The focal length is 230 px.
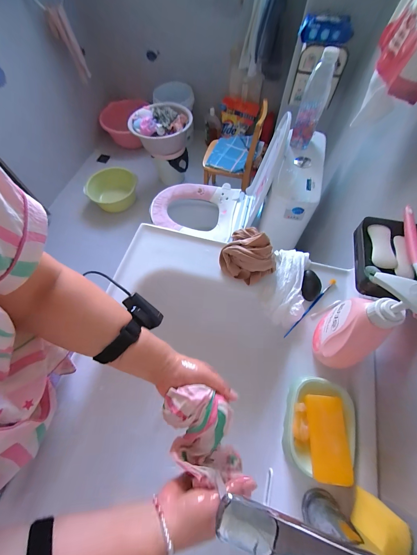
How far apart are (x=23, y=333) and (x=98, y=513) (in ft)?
0.78

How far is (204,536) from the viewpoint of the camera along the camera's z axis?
0.912 ft

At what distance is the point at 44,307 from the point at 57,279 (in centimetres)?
3.8

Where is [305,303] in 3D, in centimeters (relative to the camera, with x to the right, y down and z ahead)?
(19.0, 5.0, 44.9)

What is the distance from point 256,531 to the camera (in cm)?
20.5

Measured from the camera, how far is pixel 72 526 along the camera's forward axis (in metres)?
0.26

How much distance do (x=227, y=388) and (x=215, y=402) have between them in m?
0.03

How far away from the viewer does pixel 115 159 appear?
205.3 centimetres

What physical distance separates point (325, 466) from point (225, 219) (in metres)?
1.09

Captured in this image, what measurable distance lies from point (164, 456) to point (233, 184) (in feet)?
4.82

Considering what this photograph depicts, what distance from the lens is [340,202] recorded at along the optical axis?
83.9 cm

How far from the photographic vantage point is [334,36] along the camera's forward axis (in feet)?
2.82

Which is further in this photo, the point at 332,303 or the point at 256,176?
the point at 256,176

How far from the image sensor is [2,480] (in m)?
0.30

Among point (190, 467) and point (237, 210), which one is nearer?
point (190, 467)

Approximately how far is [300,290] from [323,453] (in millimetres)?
253

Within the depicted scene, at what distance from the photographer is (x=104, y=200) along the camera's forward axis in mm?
1672

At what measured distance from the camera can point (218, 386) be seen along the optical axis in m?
0.34

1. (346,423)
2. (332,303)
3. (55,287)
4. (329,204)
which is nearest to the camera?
(55,287)

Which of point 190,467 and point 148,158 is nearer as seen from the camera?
point 190,467

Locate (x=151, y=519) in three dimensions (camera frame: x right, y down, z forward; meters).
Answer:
(-0.068, 0.291, 0.277)

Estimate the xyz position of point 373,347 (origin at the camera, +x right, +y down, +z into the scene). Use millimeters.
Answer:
(219, 92, 305)

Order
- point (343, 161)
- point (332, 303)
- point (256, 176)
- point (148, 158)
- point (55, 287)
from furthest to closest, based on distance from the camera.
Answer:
1. point (148, 158)
2. point (256, 176)
3. point (343, 161)
4. point (332, 303)
5. point (55, 287)
